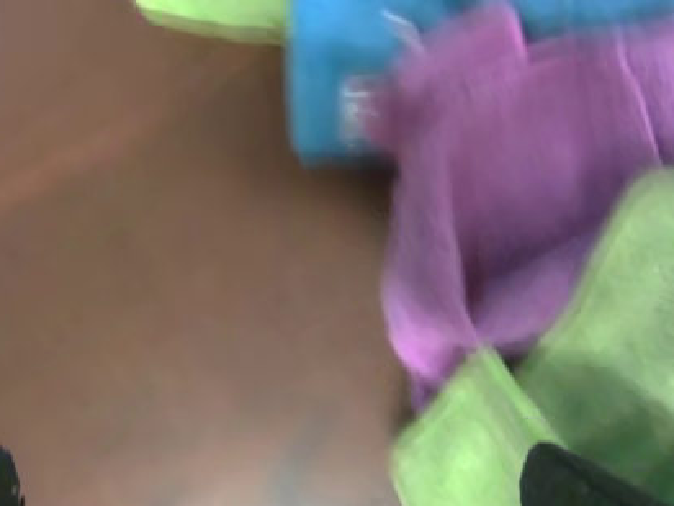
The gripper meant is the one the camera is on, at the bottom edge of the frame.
[request] Is the gap between the fingertips and the cloth at x=650, y=385 smaller than 8 centimeters? Reply YES or NO.
[reply] NO
